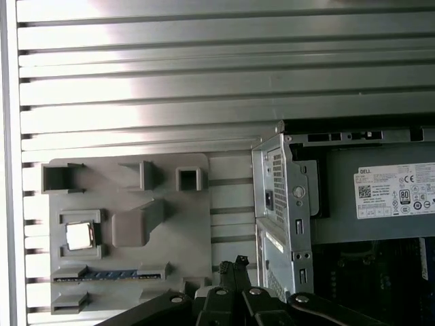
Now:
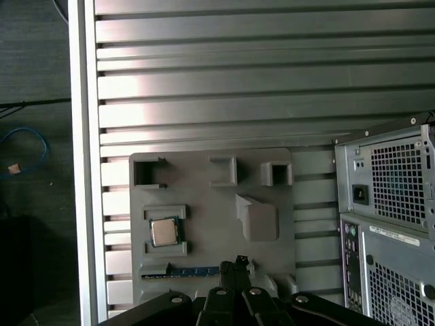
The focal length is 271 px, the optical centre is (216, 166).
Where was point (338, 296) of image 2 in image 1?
hidden
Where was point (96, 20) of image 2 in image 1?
[18, 27]
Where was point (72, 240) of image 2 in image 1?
hidden
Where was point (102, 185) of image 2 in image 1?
[23, 190]
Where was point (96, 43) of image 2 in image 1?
[19, 50]
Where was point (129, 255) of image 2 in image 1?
[48, 259]
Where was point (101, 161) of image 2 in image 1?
[23, 167]
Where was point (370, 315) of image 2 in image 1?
hidden
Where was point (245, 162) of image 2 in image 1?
[162, 167]
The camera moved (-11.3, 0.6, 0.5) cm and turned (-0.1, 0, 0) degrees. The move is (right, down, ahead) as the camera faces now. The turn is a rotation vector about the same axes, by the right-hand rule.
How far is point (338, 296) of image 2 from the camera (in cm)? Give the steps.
In image 1: hidden, so can't triangulate
Depth: about 37.0 cm
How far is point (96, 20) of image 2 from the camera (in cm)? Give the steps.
In image 1: (18, 27)
Lens distortion: small
Corrected for the turn = (18, 27) rotated by (0.1, 0, 0) degrees = (18, 26)
Parallax in x = 18 - 96 = -78 px
Pixels from centre = 18 - 216 = -198 px
Depth = (focal length * move right - pixels from centre * move ahead) / parallax = (271 * (-11.3) - (-198) * 0.5) / (-78) = (-3062.3 - (-99)) / (-78) = -2963.3 / (-78) = 38.0 cm
